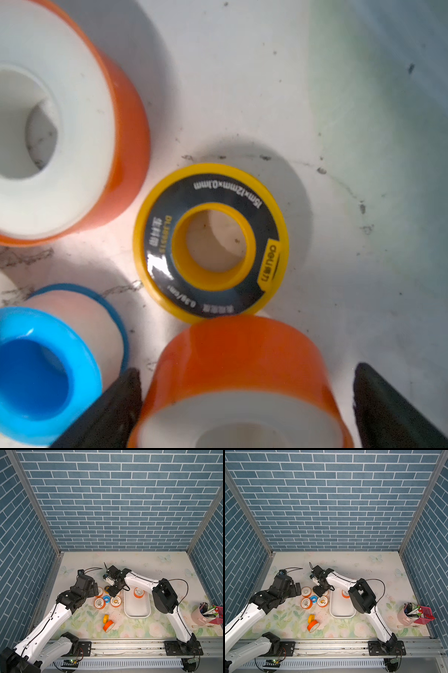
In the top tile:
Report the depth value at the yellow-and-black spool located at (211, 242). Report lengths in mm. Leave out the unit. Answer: 107
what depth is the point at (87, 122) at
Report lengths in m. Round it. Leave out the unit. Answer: 0.09
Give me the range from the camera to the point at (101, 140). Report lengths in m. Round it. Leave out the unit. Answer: 0.09
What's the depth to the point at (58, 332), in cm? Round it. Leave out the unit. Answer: 10
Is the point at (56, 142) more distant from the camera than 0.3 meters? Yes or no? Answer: No
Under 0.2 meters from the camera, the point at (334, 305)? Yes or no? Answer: Yes
